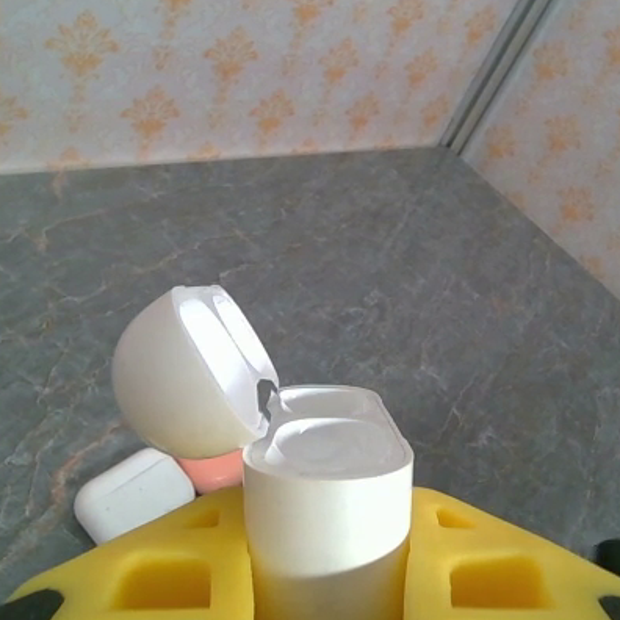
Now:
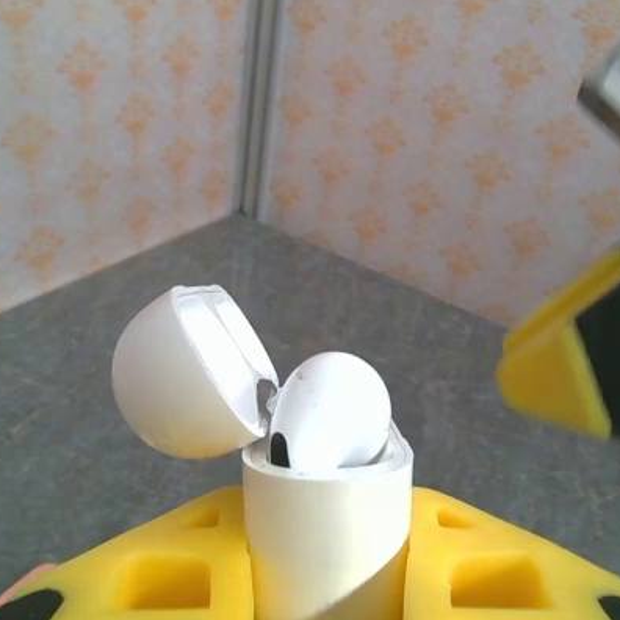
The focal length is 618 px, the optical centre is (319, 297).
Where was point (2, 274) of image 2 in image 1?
[233, 124]
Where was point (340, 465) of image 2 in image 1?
moved
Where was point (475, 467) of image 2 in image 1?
out of view
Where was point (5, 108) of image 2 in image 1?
out of view
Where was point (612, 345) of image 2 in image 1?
out of view
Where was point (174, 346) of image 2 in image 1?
moved
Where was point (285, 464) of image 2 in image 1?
moved
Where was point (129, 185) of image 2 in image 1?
[368, 80]
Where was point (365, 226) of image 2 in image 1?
[572, 206]
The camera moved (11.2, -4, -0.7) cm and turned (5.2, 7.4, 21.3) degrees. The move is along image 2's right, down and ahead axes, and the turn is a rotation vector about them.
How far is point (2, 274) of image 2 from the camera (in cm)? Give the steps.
In image 1: (233, 124)
Lens distortion: small
Without the rotation = (233, 124) rotated by (-5.2, -7.4, -21.3) degrees = (106, 235)
Disparity in x = 106 - 2 = 104 px
Pixels from centre = 106 - 319 = -213 px
Depth = (focal length × move right - pixels from centre × move ahead) / disparity = (618 × 11.2 - (-213) × (-0.7)) / 104 = (6921.6 - 149.1) / 104 = 6772.5 / 104 = 65.1 cm
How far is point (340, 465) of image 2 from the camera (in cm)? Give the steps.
In image 1: it moved, so can't triangulate
Depth ≈ 7.2 cm
